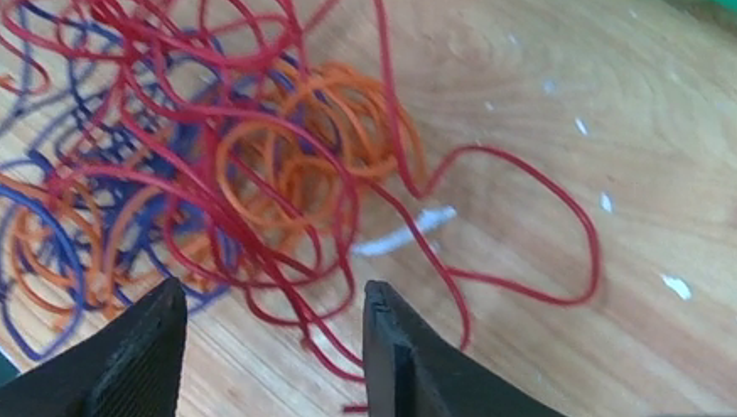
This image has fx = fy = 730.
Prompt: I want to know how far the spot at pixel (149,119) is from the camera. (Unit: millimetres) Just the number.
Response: 225

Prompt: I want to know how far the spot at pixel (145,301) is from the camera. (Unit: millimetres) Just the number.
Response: 128

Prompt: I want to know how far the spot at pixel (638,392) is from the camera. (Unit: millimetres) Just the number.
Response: 182

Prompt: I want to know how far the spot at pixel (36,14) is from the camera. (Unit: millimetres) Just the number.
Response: 257

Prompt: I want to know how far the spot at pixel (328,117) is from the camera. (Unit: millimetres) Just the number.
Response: 210

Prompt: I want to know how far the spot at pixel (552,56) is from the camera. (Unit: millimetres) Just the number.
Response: 200

